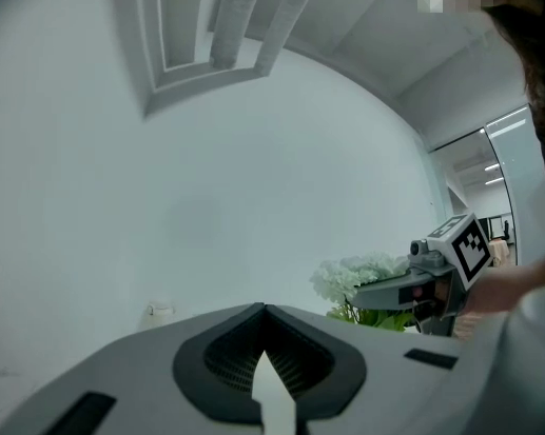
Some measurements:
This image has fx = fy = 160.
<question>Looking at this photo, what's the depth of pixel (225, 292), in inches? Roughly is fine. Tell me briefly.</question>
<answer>Estimated at 17 inches.</answer>
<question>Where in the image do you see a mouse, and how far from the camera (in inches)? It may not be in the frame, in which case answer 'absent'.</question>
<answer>absent</answer>
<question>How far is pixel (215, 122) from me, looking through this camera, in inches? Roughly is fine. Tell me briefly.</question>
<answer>Approximately 22 inches.</answer>
